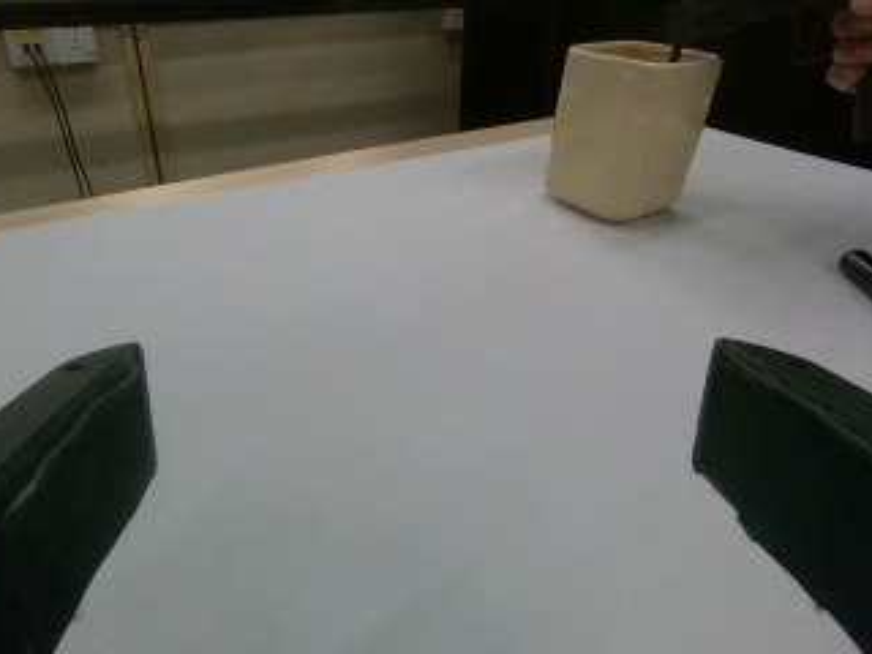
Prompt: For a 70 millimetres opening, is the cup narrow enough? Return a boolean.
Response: False

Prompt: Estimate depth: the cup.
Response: Roughly 374 millimetres

